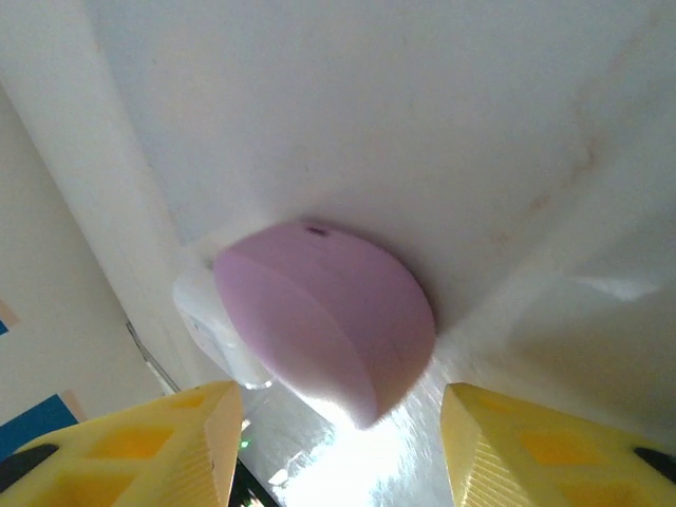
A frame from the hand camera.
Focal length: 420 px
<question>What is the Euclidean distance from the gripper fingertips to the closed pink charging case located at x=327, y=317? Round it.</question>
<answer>3 centimeters</answer>
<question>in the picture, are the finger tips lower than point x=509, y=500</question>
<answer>no</answer>
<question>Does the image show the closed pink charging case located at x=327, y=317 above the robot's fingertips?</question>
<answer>yes</answer>
